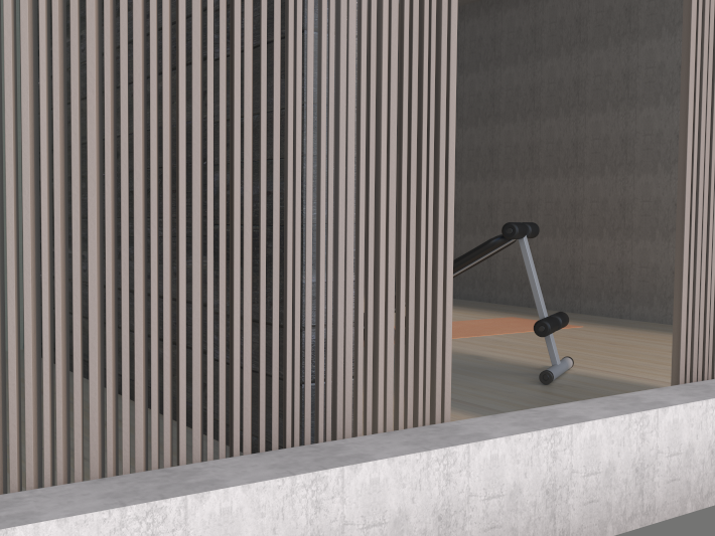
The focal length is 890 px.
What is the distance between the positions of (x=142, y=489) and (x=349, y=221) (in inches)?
28.9

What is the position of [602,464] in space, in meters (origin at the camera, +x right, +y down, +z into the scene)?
(0.62, 0.49, 2.23)

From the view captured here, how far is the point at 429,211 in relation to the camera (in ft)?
7.01

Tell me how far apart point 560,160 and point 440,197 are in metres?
5.50

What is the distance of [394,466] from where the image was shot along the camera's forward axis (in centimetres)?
185

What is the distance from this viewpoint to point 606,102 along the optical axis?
698 centimetres

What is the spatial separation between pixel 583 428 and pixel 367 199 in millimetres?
777

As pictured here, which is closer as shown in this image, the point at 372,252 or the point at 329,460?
the point at 329,460

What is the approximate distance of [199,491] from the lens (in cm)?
161

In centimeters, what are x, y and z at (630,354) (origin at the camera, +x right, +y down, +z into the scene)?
(156, 49, 505)

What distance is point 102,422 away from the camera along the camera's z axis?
1.74 m

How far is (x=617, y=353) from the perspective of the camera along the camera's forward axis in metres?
5.09

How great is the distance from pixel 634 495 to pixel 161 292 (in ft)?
6.21

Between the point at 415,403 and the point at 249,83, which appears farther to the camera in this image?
the point at 415,403

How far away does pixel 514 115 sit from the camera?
309 inches

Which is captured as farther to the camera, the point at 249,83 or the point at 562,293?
the point at 562,293

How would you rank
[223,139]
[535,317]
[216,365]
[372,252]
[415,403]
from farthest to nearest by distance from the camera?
1. [535,317]
2. [216,365]
3. [415,403]
4. [372,252]
5. [223,139]

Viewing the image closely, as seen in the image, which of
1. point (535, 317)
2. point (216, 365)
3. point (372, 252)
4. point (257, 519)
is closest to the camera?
point (257, 519)

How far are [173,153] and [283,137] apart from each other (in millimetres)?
801

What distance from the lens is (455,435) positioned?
203cm

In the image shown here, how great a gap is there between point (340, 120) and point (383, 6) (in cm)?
29

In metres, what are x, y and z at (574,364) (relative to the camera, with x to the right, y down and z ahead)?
(1.15, 0.51, 4.68)

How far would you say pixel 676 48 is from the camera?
21.1 feet
